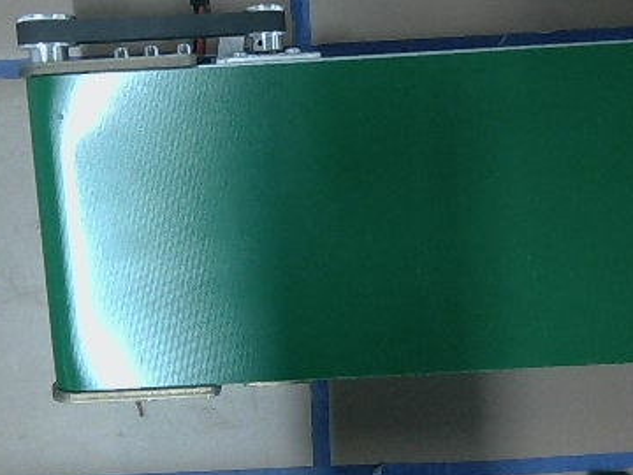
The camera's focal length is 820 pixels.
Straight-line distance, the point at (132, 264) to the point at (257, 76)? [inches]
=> 4 inches
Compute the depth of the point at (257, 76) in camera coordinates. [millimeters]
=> 359 millimeters
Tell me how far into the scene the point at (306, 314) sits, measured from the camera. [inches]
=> 15 inches
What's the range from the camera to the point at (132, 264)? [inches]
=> 15 inches
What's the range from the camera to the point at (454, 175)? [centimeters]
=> 37 centimeters
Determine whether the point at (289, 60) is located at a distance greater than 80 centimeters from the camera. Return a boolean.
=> false
